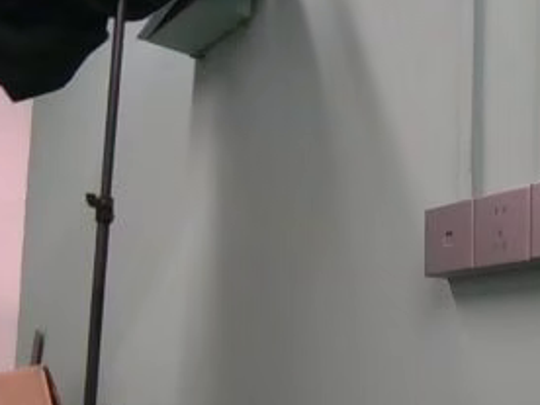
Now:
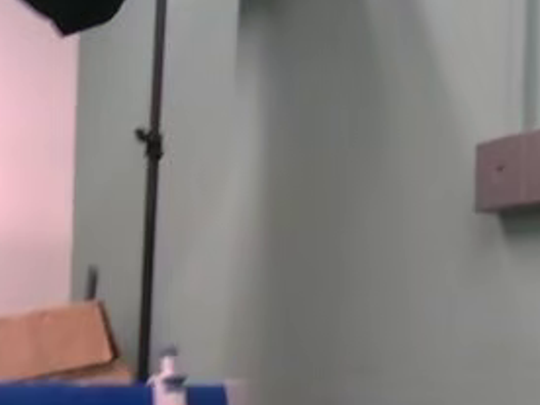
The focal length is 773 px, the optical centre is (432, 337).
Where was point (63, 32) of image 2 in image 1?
[14, 97]
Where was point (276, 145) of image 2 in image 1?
[229, 211]
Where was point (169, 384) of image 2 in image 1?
out of view
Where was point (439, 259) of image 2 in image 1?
[390, 323]
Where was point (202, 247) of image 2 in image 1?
[152, 311]
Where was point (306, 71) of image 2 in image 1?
[259, 139]
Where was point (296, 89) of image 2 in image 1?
[249, 156]
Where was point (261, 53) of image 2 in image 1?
[215, 121]
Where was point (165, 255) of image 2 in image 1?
[114, 319]
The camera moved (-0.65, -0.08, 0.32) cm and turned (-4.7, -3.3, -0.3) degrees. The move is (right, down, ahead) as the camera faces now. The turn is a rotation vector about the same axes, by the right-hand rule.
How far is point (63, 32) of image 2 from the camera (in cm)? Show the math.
Match in image 1: (14, 97)
Lens distortion: small
With the camera's turn undone = (14, 97) rotated by (4.7, 3.3, 0.3) degrees = (60, 32)
Disparity in x = 60 − 63 = -3 px, too small to triangulate
Depth ≈ 128.4 cm
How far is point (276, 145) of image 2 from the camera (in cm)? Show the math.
Match in image 1: (229, 211)
Lens distortion: small
With the camera's turn undone = (229, 211) rotated by (4.7, 3.3, 0.3) degrees = (274, 146)
Disparity in x = 274 − 276 = -2 px, too small to triangulate
Depth ≈ 144.9 cm
